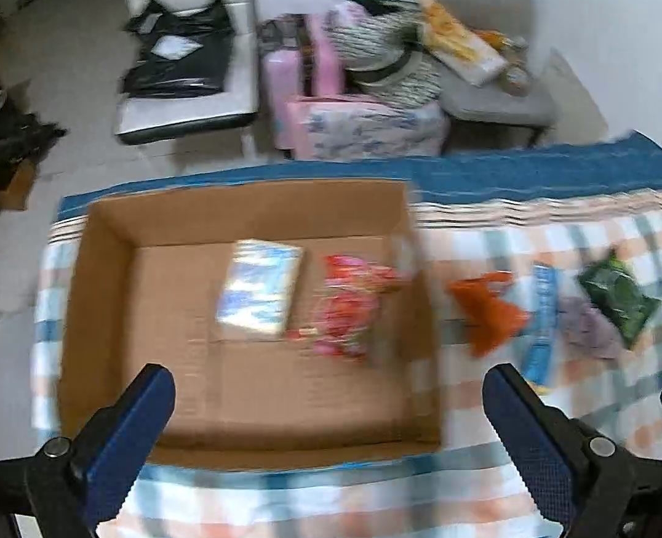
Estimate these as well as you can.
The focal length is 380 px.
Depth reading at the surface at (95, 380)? ~33cm
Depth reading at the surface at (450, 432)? ~37cm
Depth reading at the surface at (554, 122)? ~102cm
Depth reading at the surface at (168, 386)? ~10cm
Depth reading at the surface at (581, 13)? ~75cm
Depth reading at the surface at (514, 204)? ~48cm
